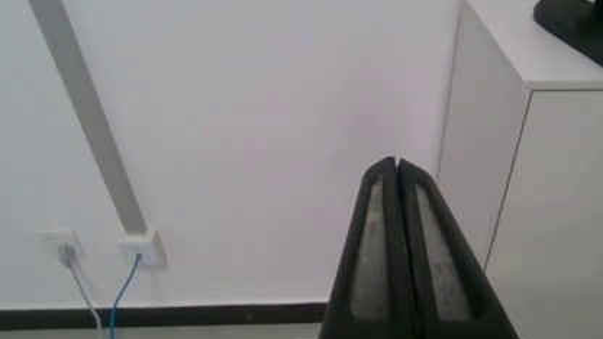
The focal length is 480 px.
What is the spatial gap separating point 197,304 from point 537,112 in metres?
0.789

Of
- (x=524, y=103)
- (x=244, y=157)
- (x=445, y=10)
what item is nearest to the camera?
(x=524, y=103)

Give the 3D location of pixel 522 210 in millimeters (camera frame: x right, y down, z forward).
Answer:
(241, 45, 494)

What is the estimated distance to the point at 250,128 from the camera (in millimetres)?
754

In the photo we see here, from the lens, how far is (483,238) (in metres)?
0.544

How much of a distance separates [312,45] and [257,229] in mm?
356

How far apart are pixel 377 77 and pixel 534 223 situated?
31.4cm

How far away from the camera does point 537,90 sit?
0.409 meters

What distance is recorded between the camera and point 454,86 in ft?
2.169

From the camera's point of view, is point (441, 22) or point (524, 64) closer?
point (524, 64)

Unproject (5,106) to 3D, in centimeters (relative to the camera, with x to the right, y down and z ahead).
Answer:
(-43.0, -9.0, 74.9)

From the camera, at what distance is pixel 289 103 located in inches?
28.73

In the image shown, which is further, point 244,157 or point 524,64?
point 244,157

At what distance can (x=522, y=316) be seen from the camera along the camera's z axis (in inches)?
24.31

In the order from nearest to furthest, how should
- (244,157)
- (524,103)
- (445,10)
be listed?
(524,103) < (445,10) < (244,157)

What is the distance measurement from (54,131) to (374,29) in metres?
0.505

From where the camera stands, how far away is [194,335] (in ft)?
3.338

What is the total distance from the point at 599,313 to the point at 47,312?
1017 millimetres

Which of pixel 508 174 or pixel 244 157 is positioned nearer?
pixel 508 174

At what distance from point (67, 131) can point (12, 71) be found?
4.11 inches

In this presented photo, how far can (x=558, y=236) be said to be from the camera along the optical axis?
0.520 metres

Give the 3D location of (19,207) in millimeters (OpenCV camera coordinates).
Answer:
(-477, 67, 861)

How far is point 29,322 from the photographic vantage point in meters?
1.029
